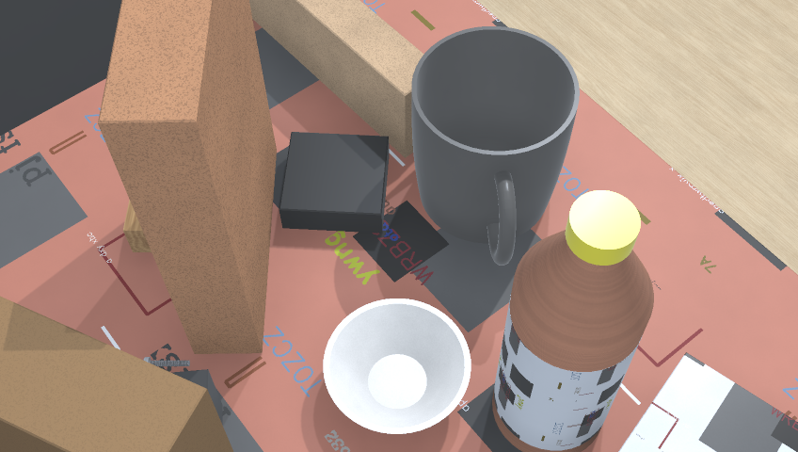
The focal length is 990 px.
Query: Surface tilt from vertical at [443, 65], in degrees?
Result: 1
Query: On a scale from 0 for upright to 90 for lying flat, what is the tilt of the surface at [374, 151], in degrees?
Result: 90
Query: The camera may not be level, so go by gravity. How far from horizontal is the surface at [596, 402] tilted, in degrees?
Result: 90
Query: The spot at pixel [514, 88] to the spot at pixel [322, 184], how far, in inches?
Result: 5.5
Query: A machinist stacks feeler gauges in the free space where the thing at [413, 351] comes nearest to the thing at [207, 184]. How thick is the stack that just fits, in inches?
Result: 1.7
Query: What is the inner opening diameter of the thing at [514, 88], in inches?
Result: 3.7
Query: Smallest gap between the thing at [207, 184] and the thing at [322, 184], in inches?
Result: 0.3
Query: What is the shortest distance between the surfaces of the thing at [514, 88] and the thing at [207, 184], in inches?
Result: 3.7
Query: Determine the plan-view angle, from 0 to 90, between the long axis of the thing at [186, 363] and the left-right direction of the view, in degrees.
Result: 0
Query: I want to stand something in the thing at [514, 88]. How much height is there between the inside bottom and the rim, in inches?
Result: 4.0
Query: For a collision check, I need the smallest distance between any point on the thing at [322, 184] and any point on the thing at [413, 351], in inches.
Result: 2.5
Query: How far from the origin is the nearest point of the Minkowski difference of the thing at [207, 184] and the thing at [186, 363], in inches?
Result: 0.2
